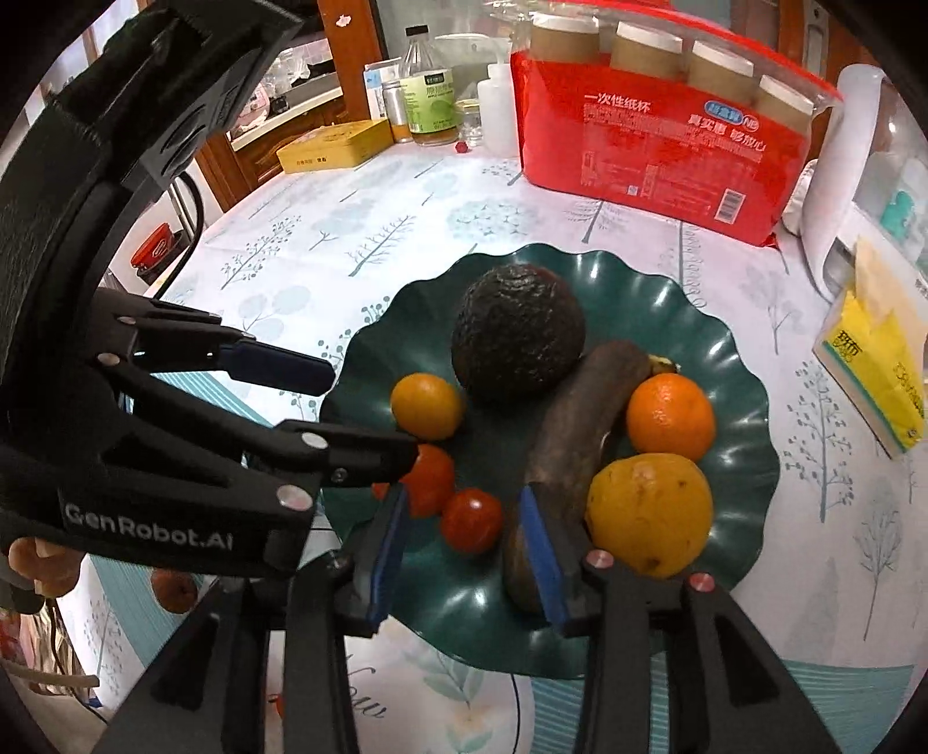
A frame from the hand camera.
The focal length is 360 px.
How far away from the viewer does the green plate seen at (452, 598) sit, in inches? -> 5.2 in
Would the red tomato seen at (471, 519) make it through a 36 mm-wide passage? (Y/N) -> Y
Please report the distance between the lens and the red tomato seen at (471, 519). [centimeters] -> 13.6 cm
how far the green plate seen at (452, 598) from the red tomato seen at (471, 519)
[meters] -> 0.036 m
